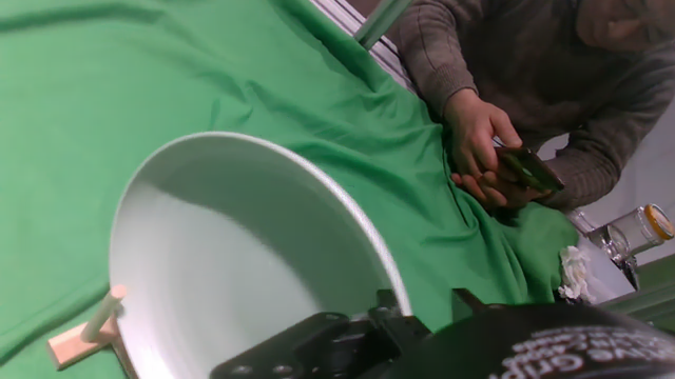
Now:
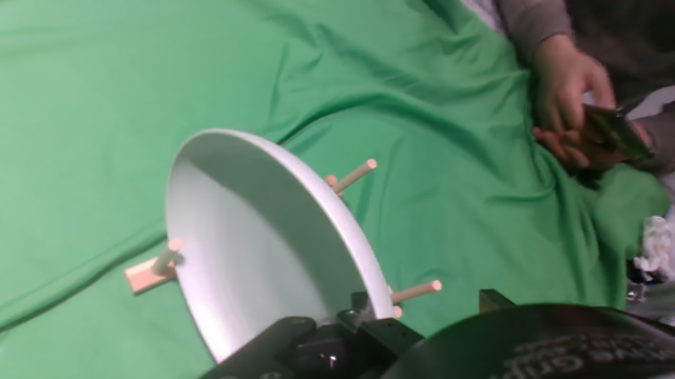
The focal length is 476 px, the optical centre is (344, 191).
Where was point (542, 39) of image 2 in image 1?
[451, 94]
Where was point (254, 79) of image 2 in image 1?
[186, 132]
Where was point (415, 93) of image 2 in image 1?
[344, 143]
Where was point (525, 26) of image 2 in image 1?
[434, 84]
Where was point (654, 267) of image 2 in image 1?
[577, 294]
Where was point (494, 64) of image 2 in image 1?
[411, 118]
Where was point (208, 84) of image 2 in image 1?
[137, 138]
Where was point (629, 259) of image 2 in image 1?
[554, 289]
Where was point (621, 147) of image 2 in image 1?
[533, 183]
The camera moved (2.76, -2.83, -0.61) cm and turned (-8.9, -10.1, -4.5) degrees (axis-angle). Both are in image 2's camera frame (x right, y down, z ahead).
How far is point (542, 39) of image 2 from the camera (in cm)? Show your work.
Match in image 1: (451, 94)
Lens distortion: small
Without the rotation = (451, 94) rotated by (8.9, 10.1, 4.5) degrees = (563, 18)
Disparity in x = 563 - 542 = 21 px
Pixels from centre = 563 - 344 = 219 px
Depth = (focal length * move right - pixels from centre * move ahead) / disparity = (476 * 2.76 - 219 * (-0.61)) / 21 = (1313.76 - (-133.59)) / 21 = 1447.35 / 21 = 68.9 cm
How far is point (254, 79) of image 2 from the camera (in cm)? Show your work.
Match in image 1: (186, 132)
Lens distortion: small
Without the rotation = (186, 132) rotated by (8.9, 10.1, 4.5) degrees = (279, 50)
Disparity in y = 50 - 79 = -29 px
Pixels from centre = 50 - 191 = -141 px
Depth = (focal length * move down - pixels from centre * move ahead) / disparity = (476 * (-2.83) - (-141) * (-0.61)) / (-29) = (-1347.08 - 86.01) / (-29) = -1433.09 / (-29) = 49.4 cm
